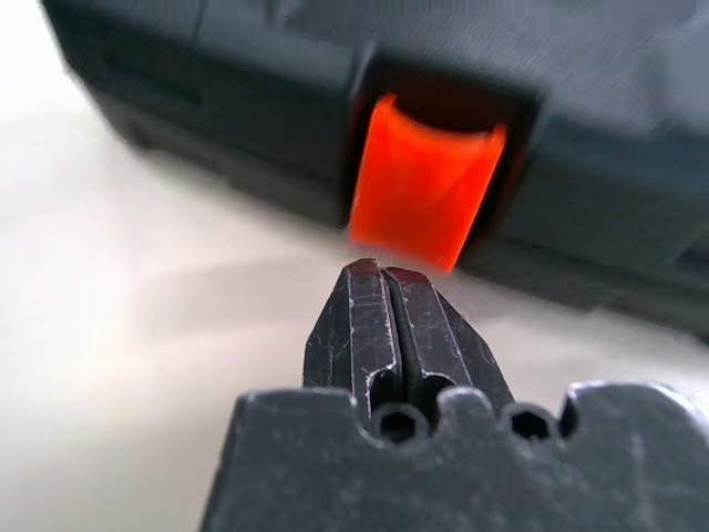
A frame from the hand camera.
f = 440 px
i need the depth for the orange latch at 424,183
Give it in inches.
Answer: 3.6 in
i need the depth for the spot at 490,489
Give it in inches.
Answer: 1.6 in
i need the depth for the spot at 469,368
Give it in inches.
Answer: 2.5 in
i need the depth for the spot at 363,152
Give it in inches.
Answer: 3.9 in
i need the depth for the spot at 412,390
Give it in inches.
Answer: 2.5 in
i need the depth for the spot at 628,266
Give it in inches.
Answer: 3.8 in
